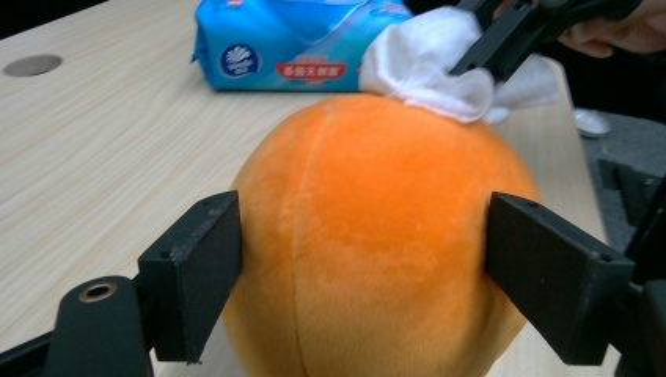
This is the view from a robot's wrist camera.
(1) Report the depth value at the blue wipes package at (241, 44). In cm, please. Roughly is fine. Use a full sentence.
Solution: The blue wipes package at (241, 44) sits 28 cm from the camera.
